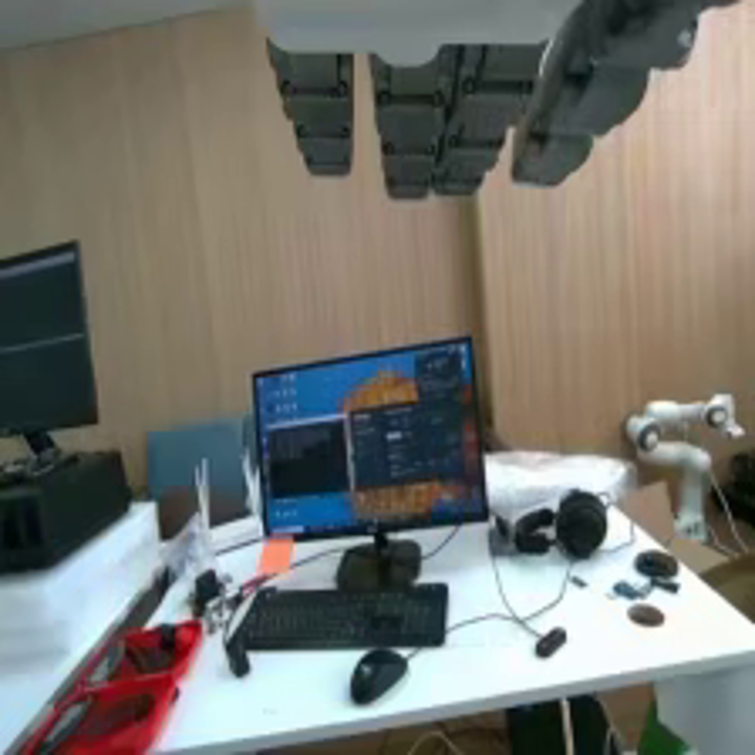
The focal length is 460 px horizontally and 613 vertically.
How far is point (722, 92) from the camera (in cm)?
249.0
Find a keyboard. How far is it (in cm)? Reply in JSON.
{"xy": [416, 618], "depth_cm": 90.7}
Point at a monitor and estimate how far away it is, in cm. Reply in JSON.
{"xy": [45, 358], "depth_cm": 108.4}
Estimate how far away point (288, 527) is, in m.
1.12
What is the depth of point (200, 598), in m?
1.08
